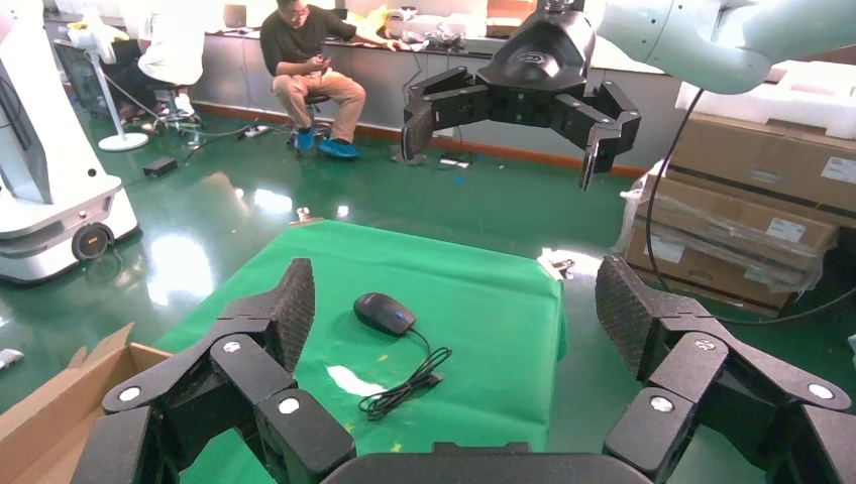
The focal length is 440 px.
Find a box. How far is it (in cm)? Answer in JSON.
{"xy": [776, 165], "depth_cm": 161.6}
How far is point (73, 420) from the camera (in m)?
0.533
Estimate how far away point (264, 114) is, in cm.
375.8
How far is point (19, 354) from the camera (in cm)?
156.7
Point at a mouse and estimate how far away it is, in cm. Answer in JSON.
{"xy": [382, 313], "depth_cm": 69.6}
